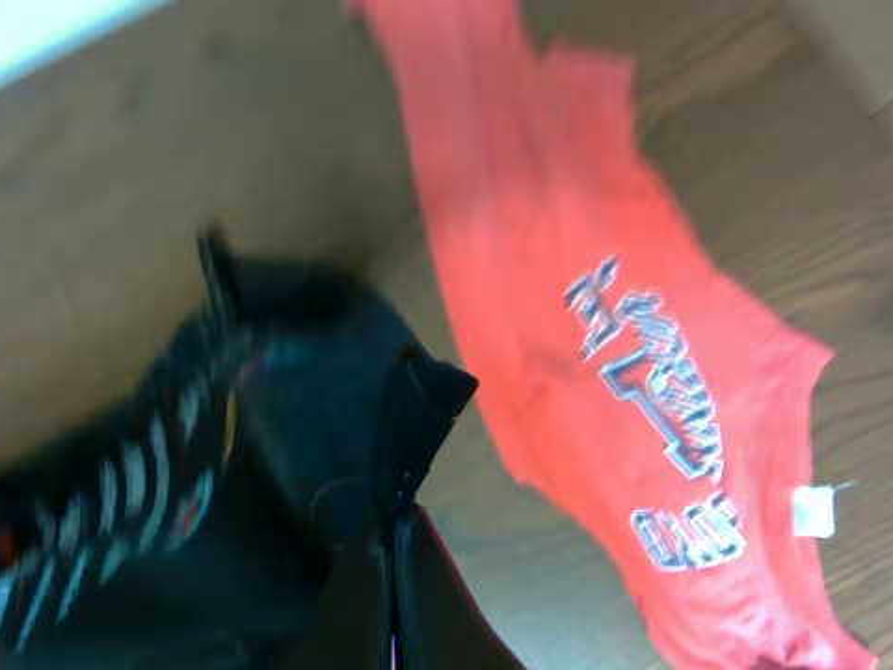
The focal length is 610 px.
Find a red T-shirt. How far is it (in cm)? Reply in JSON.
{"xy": [646, 375], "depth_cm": 45.2}
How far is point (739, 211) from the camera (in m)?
0.476
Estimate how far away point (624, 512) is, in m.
0.434
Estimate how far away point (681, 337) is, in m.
0.458
